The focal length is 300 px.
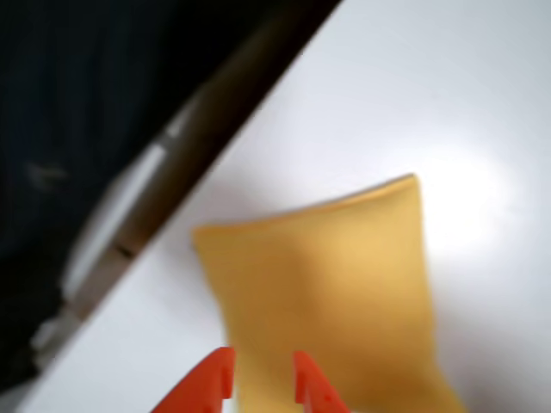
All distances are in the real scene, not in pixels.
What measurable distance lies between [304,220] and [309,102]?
59 millimetres

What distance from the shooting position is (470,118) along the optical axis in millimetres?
132

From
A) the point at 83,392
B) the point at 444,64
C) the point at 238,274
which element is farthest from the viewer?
the point at 83,392

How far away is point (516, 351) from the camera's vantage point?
0.156 metres

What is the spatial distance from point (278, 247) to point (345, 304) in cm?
4.8

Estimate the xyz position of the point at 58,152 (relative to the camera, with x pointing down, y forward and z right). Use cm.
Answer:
(-4.8, 24.3, -17.5)

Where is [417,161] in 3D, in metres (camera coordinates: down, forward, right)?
(-0.024, 0.141, 0.067)

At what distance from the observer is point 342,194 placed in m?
0.152

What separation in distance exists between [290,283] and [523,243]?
0.115 meters

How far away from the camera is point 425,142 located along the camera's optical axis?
0.138 m

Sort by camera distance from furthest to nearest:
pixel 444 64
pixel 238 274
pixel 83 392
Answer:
pixel 83 392
pixel 238 274
pixel 444 64

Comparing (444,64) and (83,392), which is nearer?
(444,64)

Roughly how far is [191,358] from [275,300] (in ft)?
0.251

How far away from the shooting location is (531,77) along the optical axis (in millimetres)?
124

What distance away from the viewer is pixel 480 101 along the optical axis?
0.130 m

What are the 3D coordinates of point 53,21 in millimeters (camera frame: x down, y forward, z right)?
(-120, 185, -139)

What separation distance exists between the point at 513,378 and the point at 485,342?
1.16 inches

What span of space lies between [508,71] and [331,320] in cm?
14.5

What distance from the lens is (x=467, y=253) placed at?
0.147 meters

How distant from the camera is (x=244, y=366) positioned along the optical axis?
0.623ft

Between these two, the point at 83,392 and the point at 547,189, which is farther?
the point at 83,392

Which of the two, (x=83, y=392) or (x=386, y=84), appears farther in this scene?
(x=83, y=392)

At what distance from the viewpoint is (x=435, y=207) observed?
0.144 metres
